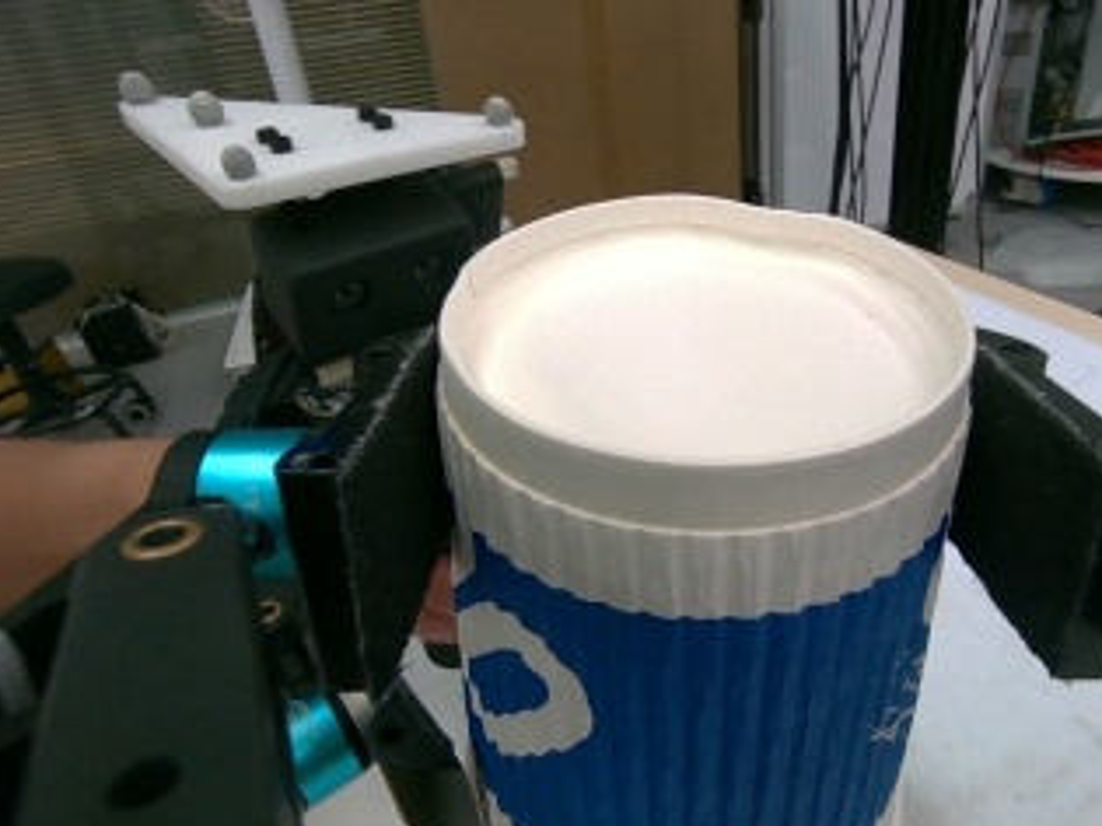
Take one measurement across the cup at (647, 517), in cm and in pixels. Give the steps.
Real size ≈ 5.4 cm
Edge pixels: (456, 517), (949, 517)
Size in pixels = 949 − 456 = 493 px
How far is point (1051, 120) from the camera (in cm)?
273.1
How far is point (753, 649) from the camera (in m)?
0.076
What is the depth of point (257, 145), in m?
0.150
